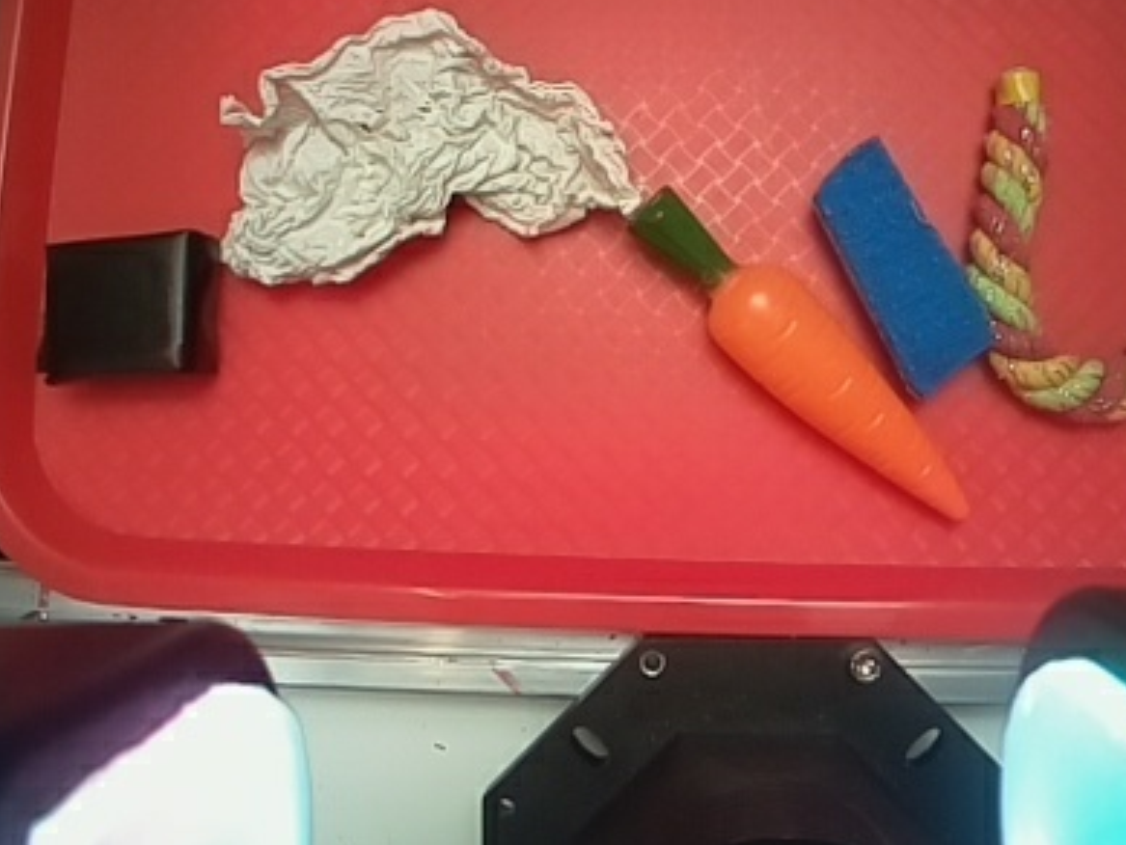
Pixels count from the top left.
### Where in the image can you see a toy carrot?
(820, 368)

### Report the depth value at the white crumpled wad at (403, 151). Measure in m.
0.292 m

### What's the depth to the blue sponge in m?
0.284 m

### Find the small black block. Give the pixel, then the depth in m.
(128, 305), 0.289 m

